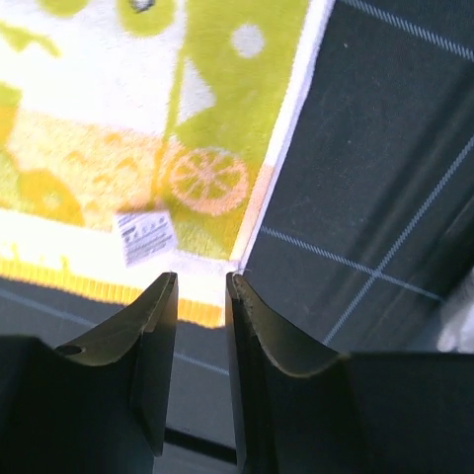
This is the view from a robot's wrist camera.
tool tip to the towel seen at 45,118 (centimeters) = 11
